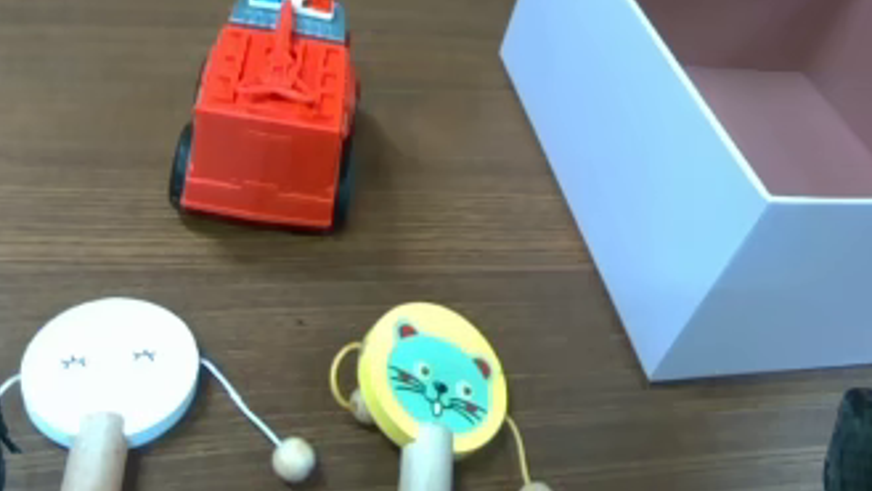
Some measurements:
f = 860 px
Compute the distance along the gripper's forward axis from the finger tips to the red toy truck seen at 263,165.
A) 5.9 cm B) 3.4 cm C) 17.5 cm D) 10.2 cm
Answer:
C
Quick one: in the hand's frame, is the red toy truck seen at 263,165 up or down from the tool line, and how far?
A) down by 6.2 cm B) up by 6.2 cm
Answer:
A
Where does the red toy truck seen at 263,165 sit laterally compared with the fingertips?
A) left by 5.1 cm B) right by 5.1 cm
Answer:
A
